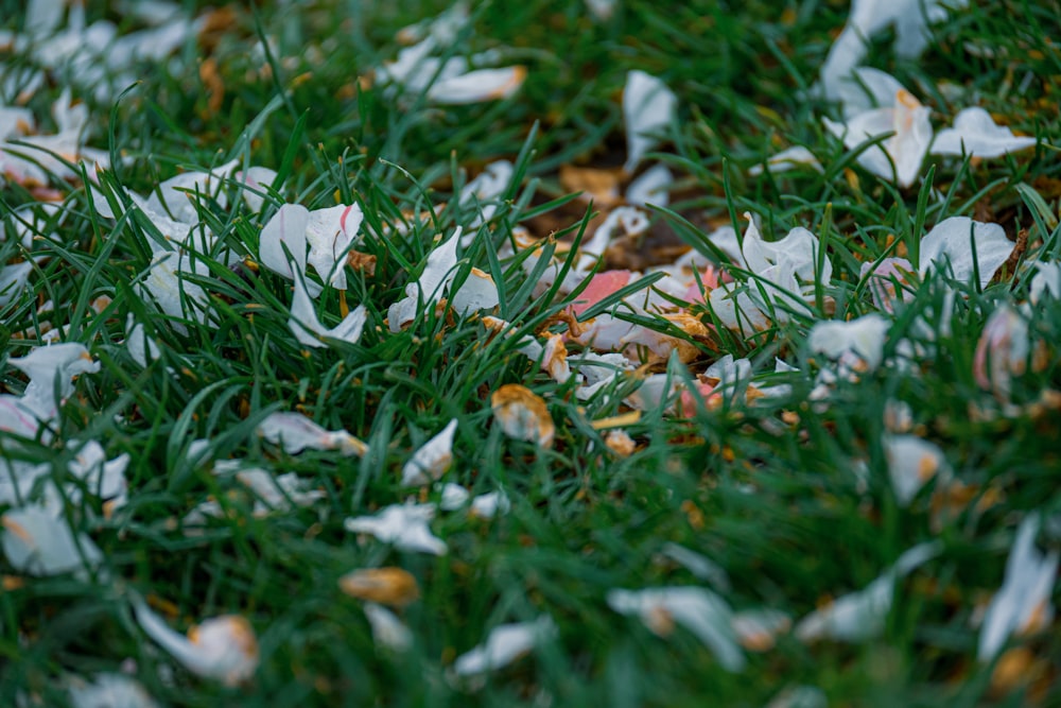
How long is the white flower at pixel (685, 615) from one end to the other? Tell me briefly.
The object referred to as the white flower at pixel (685, 615) is roughly 3.8 centimeters long.
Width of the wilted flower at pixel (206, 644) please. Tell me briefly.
The span of the wilted flower at pixel (206, 644) from edge to edge is 1.6 centimeters.
